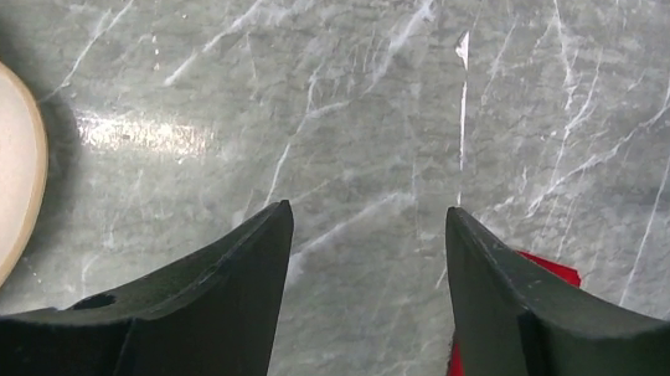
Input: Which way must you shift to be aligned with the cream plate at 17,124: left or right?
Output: Left.
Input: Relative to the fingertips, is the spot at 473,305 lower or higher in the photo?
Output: Lower.
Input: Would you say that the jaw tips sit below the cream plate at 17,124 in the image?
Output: Yes.
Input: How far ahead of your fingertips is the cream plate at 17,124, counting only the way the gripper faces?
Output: ~7.4 centimetres.
